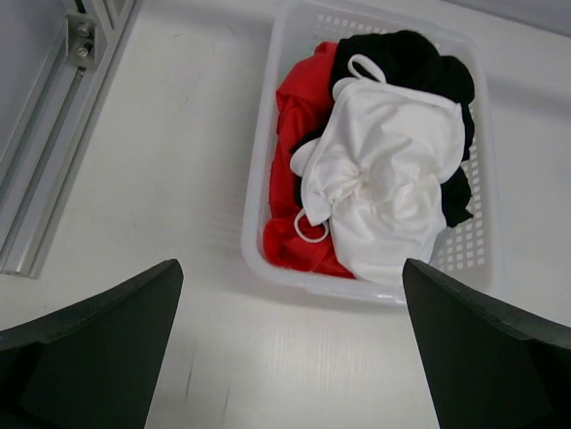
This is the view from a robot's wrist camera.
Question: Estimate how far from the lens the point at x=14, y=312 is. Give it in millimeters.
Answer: Maybe 383 millimeters.

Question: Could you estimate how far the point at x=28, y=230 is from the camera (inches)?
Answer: Roughly 15.5 inches from the viewpoint.

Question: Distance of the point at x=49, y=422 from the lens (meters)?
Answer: I'd say 0.072 meters.

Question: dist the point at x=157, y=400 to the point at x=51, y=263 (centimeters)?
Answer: Close to 18.1 centimeters.

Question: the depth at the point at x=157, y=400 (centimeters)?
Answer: Approximately 37.7 centimeters.

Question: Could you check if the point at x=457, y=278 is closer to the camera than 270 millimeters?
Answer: Nope.

